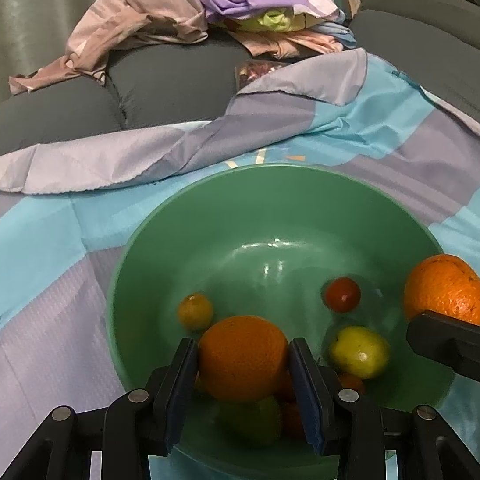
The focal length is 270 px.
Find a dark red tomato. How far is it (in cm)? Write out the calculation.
Pixel: (343, 293)
Opposite edges: (329, 308), (355, 282)
Span in the image = √((355 - 329)² + (308 - 282)²) = 37 px
Actual span ≈ 2.8 cm
Depth = focal length · actual span / span in the image = 270 · 2.8 / 37 = 20.4 cm
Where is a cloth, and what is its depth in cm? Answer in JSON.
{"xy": [58, 240], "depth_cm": 27.5}
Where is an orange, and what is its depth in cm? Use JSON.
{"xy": [240, 351], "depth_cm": 11.0}
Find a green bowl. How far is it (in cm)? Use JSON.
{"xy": [257, 238], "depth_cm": 22.7}
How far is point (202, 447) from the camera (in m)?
0.098
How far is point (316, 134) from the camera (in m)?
0.411
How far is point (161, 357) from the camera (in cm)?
16.1
